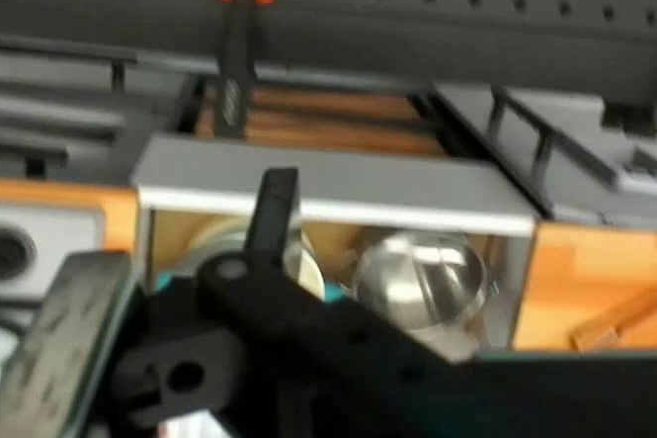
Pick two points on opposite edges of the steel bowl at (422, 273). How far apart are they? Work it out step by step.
Physical size ~ 12.7 cm
Edge pixels: (353, 279), (488, 288)
Size in pixels = sqrt((488 - 353)**2 + (288 - 279)**2) = 135 px
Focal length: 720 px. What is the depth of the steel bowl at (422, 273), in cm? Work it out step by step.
Distance = focal length * physical size / size in pixels = 720 * 12.7 / 135 = 67.7 cm
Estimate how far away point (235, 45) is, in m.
0.37
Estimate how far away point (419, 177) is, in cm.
71.9
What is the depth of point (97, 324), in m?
0.10
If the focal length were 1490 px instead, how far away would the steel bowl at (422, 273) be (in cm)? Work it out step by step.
Distance = focal length * physical size / size in pixels = 1490 * 12.7 / 135 = 140.2 cm
